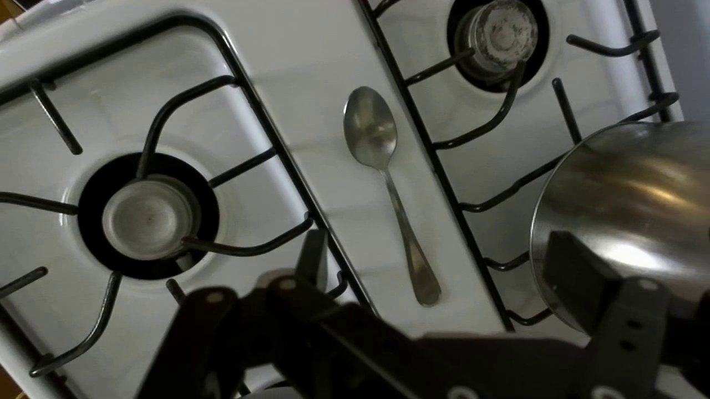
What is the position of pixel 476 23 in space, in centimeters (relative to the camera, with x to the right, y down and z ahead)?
(10.1, -15.2, 34.8)

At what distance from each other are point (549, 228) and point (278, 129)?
226 millimetres

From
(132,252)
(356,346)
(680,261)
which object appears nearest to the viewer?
(356,346)

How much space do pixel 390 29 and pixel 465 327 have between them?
271mm

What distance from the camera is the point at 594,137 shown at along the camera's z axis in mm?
335

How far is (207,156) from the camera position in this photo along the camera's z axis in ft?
1.056

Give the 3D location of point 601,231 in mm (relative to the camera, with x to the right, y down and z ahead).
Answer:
(175, 22, 294)

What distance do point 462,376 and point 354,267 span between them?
268 millimetres

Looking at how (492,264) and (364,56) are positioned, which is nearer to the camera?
(364,56)

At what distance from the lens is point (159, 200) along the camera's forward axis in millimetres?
305

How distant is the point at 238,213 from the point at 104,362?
15.6 cm

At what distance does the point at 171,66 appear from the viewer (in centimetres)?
30.1

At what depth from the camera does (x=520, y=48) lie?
35.6 cm

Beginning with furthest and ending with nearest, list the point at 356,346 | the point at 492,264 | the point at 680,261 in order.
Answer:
the point at 492,264, the point at 680,261, the point at 356,346

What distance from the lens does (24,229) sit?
0.971 feet

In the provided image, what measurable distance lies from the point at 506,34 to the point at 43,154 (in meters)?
0.376

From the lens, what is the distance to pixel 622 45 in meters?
0.381

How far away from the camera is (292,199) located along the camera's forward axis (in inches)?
13.16

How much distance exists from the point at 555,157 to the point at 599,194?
9.7cm

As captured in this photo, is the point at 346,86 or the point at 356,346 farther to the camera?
the point at 346,86

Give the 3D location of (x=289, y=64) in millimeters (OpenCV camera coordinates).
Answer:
(-51, -103, 304)

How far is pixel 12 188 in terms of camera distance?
0.290 meters

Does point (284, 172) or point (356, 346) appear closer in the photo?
point (356, 346)
